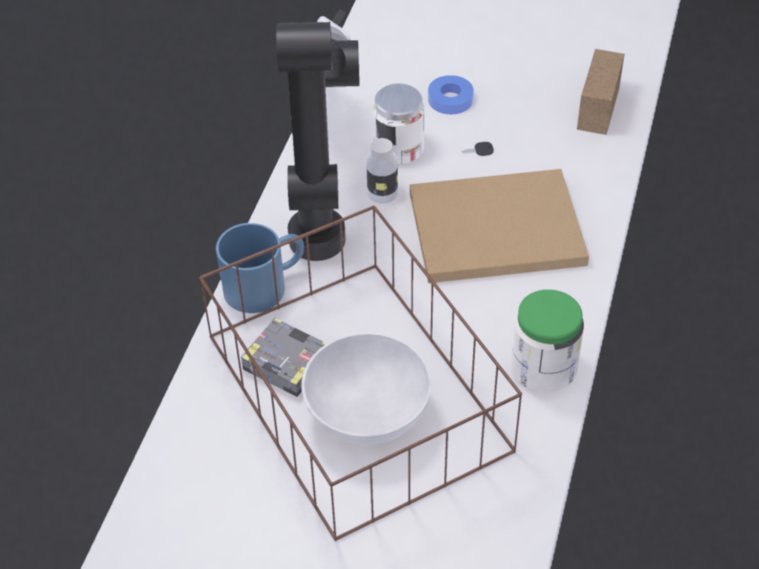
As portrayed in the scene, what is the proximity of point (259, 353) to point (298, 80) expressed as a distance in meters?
0.349

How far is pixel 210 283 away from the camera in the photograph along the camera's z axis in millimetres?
2643

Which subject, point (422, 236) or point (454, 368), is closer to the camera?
point (454, 368)

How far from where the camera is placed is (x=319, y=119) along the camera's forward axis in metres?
1.710

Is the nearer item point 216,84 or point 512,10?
point 512,10

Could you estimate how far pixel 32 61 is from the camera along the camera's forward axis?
3.102m

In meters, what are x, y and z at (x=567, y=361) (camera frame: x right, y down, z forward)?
(0.232, 0.095, 1.655)

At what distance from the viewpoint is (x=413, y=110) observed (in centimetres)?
190.6

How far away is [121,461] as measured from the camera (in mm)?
2370

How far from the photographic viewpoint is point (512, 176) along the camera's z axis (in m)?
1.928

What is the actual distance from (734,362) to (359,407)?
106.0 cm

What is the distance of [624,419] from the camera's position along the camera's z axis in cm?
241.3

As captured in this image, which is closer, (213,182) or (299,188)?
(299,188)

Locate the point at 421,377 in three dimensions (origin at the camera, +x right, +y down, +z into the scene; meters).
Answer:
(0.052, 0.115, 1.667)

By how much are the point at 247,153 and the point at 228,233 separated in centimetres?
113.3

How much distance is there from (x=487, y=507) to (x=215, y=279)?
46.59 inches

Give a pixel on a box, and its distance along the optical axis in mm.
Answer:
[282,355], 1710 mm

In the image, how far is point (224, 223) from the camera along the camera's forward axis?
9.023 ft
